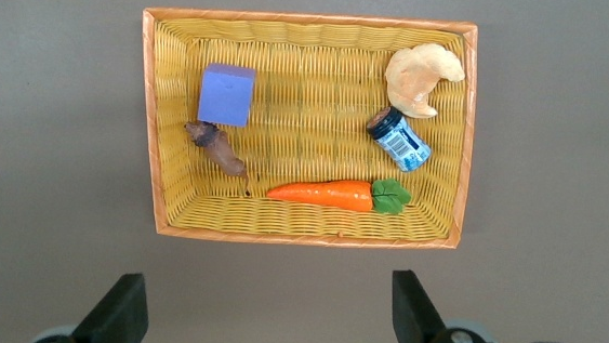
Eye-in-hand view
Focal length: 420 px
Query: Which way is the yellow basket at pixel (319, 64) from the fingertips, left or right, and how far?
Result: right by 42 mm
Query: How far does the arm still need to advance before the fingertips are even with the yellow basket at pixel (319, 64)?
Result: approx. 402 mm
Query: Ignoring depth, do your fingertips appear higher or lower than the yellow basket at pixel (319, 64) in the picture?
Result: lower
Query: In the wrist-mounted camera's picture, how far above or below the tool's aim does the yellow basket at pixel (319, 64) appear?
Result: up by 94 mm
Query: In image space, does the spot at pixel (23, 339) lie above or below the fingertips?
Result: below
